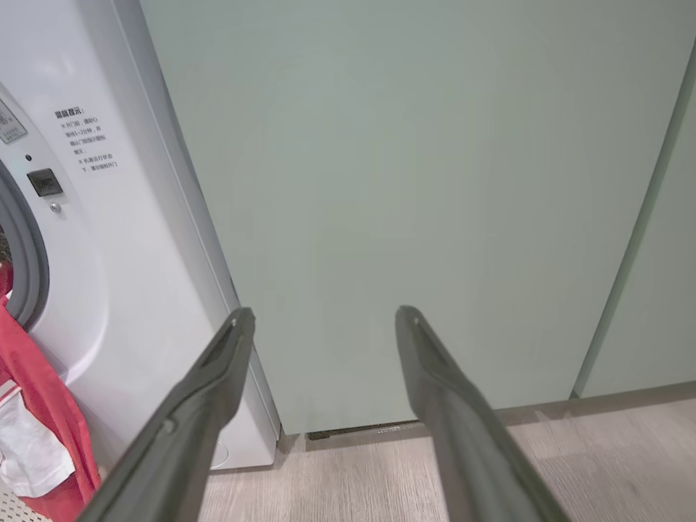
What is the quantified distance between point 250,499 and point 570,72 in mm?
663

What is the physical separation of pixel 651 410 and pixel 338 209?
657 millimetres

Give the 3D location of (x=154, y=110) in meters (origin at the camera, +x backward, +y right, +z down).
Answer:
(-0.285, -0.157, -0.122)

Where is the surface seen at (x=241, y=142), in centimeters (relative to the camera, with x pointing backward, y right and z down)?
(-30.3, -9.0, -9.9)

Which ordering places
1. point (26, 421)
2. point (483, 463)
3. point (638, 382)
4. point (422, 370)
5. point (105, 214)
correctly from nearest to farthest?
point (483, 463)
point (422, 370)
point (105, 214)
point (26, 421)
point (638, 382)

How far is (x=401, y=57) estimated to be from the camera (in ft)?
0.943

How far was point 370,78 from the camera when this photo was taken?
0.958 ft

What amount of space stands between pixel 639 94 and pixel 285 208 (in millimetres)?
323

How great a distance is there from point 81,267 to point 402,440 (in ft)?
1.761

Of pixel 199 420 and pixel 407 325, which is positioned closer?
pixel 199 420

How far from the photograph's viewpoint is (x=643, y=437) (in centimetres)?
56.0

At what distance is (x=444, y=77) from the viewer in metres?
0.299

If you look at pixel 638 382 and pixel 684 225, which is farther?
pixel 638 382

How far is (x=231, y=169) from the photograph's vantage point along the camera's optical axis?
1.026ft

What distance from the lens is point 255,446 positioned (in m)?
0.509

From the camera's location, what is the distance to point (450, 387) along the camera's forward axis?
0.259ft

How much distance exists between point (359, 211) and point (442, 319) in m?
0.175

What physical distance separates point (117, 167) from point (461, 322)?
0.389 m

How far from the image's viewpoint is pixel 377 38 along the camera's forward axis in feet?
0.916

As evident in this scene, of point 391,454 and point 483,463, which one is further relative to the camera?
point 391,454

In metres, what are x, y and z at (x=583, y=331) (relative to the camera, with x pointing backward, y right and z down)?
(-0.463, 0.300, 0.091)

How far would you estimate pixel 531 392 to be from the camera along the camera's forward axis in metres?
0.518

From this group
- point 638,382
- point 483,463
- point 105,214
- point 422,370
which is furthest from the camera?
point 638,382
